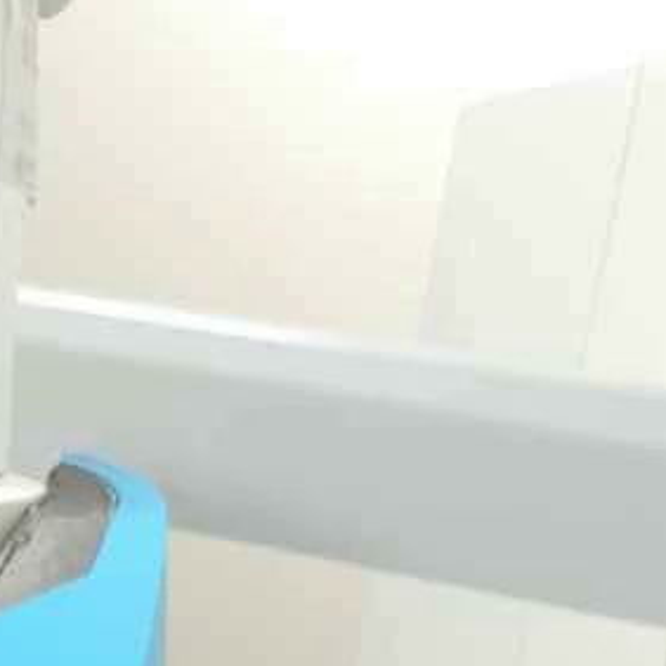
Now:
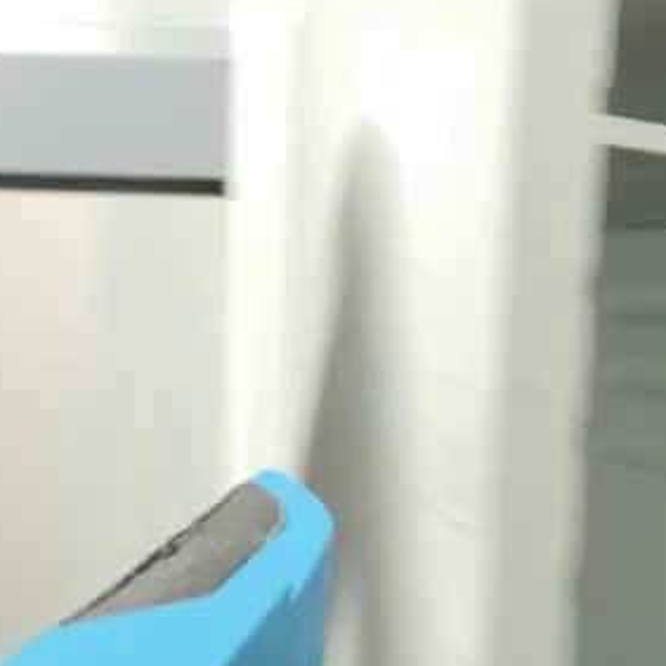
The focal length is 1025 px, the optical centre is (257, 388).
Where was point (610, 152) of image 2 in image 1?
out of view
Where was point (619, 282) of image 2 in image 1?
out of view
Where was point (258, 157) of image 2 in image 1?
out of view
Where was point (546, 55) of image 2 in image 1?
out of view
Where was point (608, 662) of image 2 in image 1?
out of view
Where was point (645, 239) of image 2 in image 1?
out of view
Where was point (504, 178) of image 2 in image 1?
out of view
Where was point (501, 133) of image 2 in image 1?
out of view
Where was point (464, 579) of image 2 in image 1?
out of view
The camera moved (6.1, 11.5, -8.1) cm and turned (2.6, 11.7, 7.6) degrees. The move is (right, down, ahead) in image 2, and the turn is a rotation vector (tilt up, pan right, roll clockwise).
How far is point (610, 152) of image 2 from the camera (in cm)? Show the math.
In image 1: out of view, so can't triangulate
Depth by eye ≈ 33.4 cm
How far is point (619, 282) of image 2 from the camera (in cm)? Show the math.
In image 1: out of view, so can't triangulate
Depth by eye ≈ 61.2 cm
